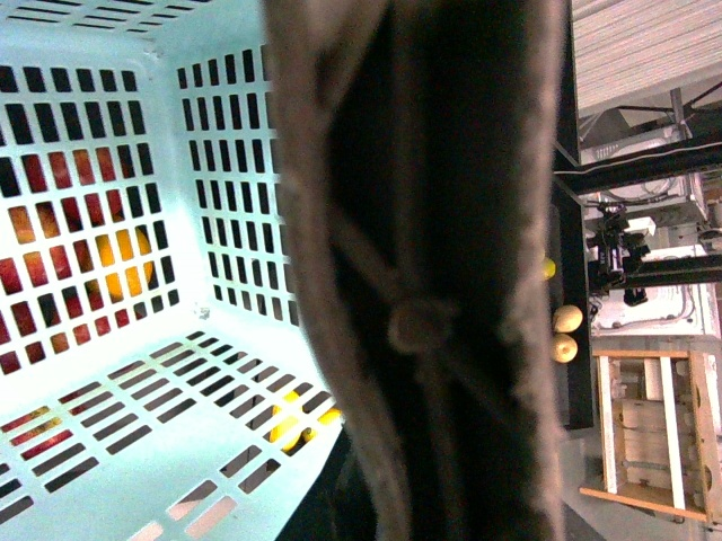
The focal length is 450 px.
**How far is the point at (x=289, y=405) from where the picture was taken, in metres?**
0.28

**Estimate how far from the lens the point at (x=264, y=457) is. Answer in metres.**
0.25

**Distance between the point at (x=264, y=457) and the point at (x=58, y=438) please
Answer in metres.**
0.12

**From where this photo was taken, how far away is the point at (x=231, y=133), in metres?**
0.30

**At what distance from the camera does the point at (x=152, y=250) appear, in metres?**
0.32

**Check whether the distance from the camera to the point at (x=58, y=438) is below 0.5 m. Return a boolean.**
true

